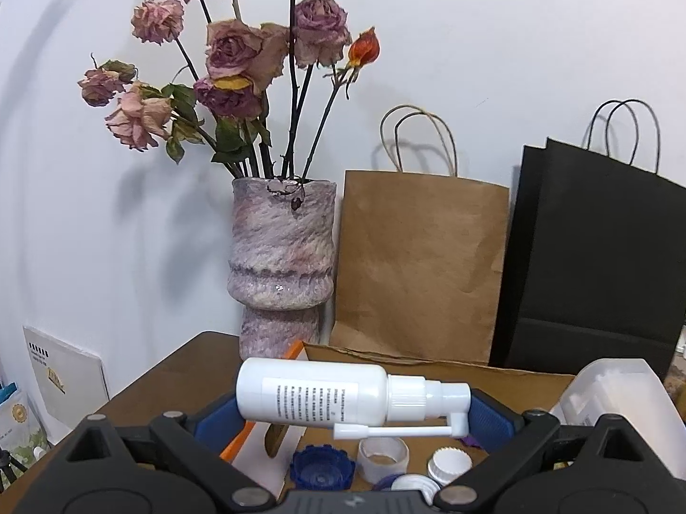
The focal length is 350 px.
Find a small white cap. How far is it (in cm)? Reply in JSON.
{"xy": [448, 463], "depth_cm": 29.0}
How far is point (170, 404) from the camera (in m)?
0.347
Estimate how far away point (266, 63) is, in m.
0.252
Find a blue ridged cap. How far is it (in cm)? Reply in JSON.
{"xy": [319, 467], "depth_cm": 27.3}
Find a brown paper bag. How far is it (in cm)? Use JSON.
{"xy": [422, 243], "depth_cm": 40.6}
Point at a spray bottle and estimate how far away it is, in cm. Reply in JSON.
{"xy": [351, 399], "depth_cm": 12.9}
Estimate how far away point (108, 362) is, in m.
0.663
